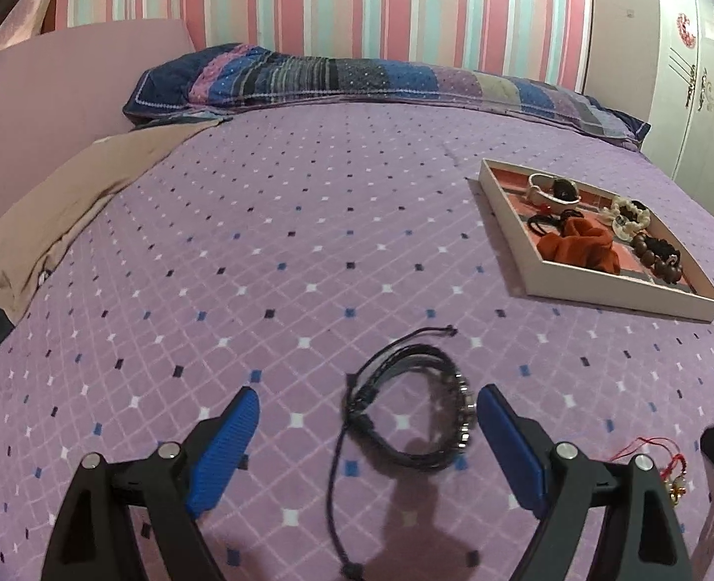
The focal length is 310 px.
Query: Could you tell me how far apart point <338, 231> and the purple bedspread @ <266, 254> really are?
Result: 70mm
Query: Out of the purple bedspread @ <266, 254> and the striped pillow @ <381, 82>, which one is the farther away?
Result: The striped pillow
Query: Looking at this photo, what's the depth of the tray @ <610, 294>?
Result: 199mm
